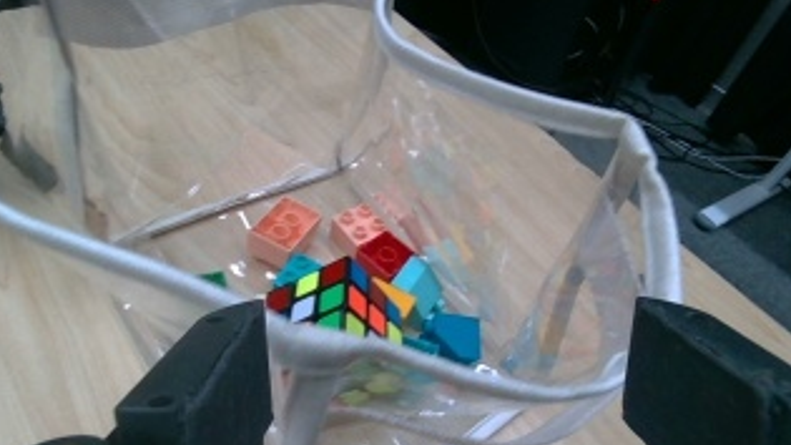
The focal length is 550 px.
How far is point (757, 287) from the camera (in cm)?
146.9
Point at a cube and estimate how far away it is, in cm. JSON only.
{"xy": [335, 295], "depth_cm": 28.1}
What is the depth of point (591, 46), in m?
1.75
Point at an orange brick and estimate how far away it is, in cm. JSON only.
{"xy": [285, 227], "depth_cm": 37.2}
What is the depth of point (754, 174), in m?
1.80
